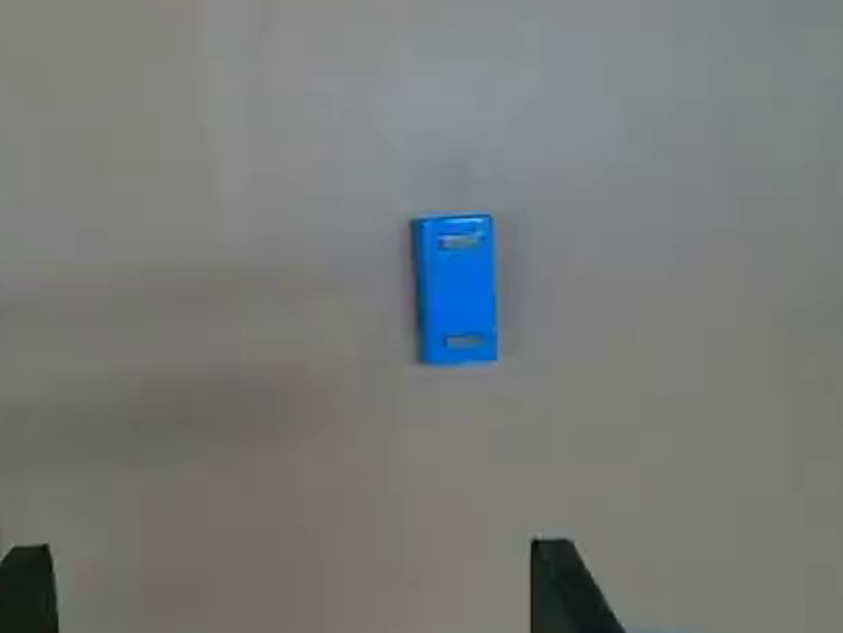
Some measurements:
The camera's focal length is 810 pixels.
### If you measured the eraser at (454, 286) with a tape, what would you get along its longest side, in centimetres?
My estimate is 10.9 cm.

